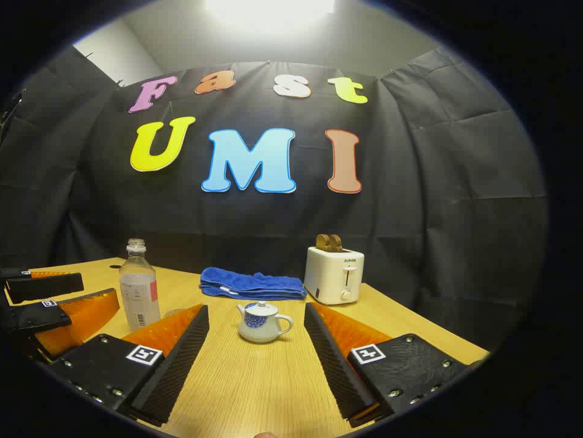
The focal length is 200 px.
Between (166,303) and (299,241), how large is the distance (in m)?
0.484

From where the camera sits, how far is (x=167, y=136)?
2.043 ft

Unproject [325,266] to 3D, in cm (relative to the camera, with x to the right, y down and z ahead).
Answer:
(8.9, 13.6, 47.7)

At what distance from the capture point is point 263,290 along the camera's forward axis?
49.1 centimetres

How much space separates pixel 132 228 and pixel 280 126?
0.768 meters

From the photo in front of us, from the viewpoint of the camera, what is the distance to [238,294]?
1.563 ft

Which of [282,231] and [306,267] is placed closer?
[306,267]

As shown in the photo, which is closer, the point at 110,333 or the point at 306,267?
the point at 110,333

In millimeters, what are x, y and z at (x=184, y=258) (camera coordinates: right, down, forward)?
(-394, 168, 634)

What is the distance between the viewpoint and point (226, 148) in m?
0.665

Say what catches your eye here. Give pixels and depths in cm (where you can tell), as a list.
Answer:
- teapot (262,323): 27.9 cm
- desk (242,383)

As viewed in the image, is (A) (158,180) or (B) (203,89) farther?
(B) (203,89)

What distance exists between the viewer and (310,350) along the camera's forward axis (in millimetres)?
255

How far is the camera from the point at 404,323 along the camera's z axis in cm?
31.6

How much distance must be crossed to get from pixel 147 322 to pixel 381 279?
0.763 m

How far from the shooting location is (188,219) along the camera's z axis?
626 millimetres

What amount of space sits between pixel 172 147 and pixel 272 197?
0.467 meters

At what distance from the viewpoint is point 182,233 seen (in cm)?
62.1
